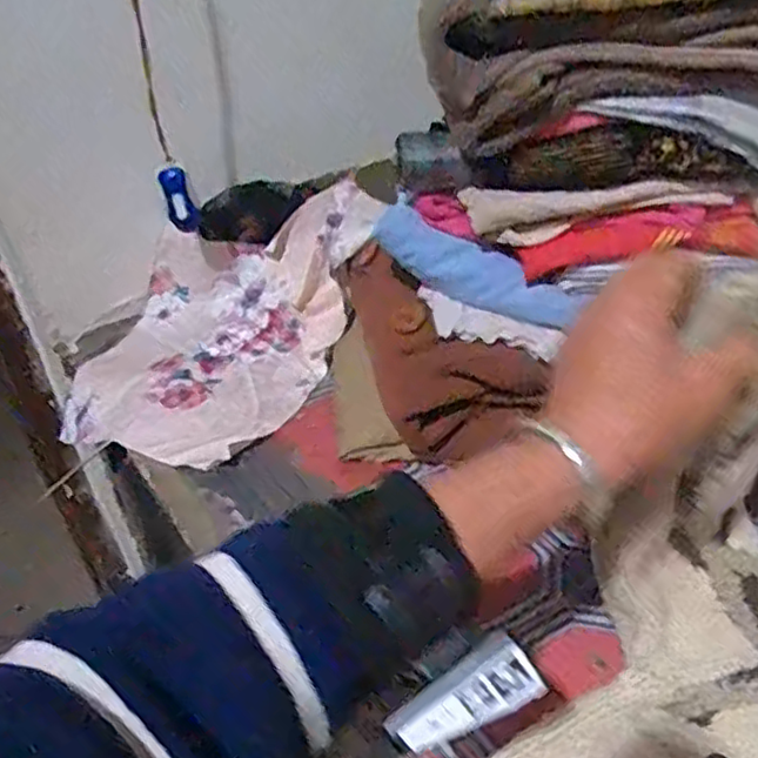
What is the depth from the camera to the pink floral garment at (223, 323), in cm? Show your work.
Edges: (352, 177), (171, 467)
Actual span across the line of sight: about 34.9 cm
Span in pixels = sqrt((352 - 171)^2 + (467 - 177)^2) = 342 px
Focal length: about 760 px
Depth = focal length * actual span / span in pixels = 760 * 34.9 / 342 = 77.6 cm
